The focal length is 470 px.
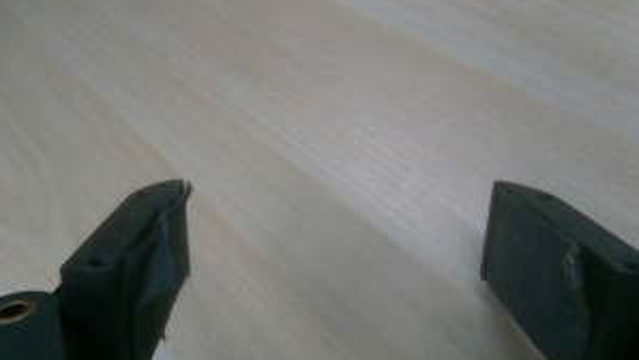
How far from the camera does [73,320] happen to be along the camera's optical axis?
6.3 cm

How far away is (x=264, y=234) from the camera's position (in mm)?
136

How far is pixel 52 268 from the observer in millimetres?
153

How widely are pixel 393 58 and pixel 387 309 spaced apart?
0.077 metres

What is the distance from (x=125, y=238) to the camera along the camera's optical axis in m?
0.071

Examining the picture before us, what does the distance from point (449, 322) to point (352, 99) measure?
7.1 cm

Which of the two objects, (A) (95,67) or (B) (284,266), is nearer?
(B) (284,266)

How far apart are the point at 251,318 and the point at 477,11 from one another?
0.374 ft

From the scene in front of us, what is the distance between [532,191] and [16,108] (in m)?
0.203

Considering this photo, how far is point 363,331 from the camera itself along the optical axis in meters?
0.118

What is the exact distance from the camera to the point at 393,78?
0.145 meters

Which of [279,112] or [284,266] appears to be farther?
[279,112]

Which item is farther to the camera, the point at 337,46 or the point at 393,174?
the point at 337,46

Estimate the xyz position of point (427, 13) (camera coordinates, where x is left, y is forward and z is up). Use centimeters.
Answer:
(-3.5, 15.1, 5.3)

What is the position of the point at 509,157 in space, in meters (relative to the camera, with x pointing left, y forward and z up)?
(-0.050, 0.125, 0.006)

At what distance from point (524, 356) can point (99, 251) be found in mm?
92

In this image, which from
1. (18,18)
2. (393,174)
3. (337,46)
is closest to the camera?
(393,174)

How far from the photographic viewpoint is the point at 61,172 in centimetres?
17.0

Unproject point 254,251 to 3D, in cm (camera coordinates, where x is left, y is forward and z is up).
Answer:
(1.9, 13.5, -2.1)

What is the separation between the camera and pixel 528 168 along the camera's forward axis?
12.3cm

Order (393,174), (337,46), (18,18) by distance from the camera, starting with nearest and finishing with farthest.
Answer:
(393,174) → (337,46) → (18,18)

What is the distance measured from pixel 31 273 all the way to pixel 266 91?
0.103m

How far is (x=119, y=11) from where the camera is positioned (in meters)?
0.199
